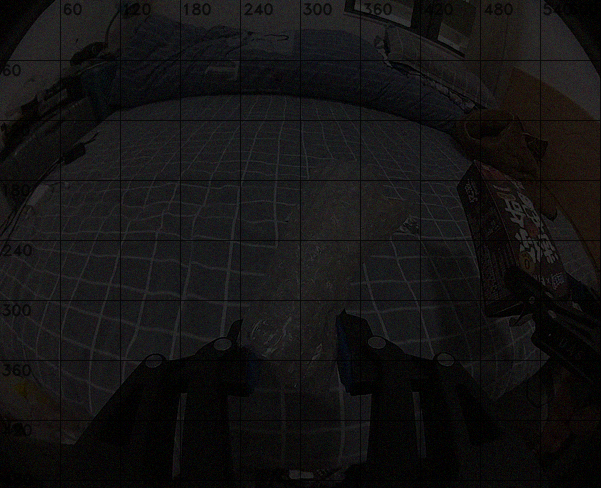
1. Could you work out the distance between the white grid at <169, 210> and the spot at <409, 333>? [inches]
12.3
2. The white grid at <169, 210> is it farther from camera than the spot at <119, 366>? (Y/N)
Y
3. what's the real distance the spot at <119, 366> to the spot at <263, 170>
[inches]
12.9
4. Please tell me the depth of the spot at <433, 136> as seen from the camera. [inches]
27.0
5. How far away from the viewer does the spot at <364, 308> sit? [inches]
8.5
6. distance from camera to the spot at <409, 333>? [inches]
7.7
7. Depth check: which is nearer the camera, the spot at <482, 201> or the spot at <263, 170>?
spot at <482, 201>
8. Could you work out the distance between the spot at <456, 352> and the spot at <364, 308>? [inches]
4.5
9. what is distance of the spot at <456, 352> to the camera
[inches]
7.0
